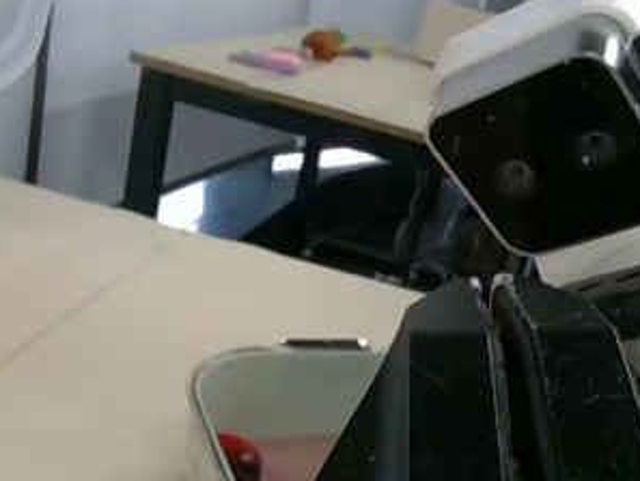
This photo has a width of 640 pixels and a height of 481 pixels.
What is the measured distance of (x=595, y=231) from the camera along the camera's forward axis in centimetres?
15.3

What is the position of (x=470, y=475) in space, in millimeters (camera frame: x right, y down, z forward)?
(11, 17, 60)

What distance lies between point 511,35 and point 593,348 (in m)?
0.090

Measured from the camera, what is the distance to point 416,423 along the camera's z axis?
6.5cm

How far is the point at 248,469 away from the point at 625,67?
0.289 metres

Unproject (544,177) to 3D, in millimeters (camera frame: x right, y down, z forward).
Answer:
(40, -11, 150)

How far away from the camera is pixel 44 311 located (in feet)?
1.885

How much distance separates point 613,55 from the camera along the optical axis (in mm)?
134

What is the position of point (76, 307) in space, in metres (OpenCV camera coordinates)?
(-0.161, 0.045, 0.586)

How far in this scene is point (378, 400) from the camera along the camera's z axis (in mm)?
71

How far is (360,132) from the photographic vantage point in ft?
3.917

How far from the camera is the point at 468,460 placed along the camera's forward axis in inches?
2.42

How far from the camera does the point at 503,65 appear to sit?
14.5 cm

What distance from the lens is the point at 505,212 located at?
15.7 centimetres
